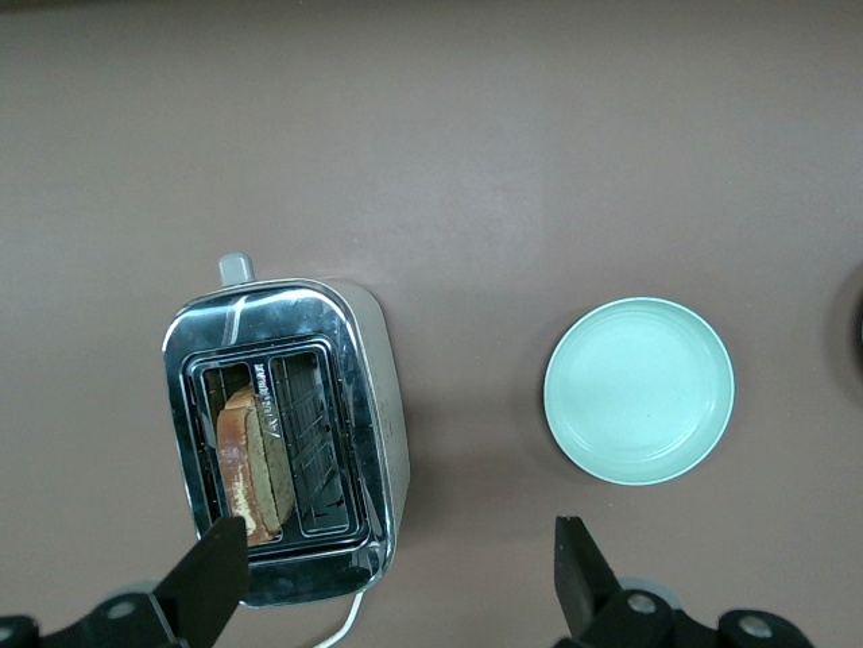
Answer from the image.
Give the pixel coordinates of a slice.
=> (251, 458)
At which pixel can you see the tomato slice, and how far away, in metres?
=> This image doesn't seem to have a tomato slice in it.
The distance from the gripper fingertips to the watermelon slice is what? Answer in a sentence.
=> The camera can't see the watermelon slice from here.
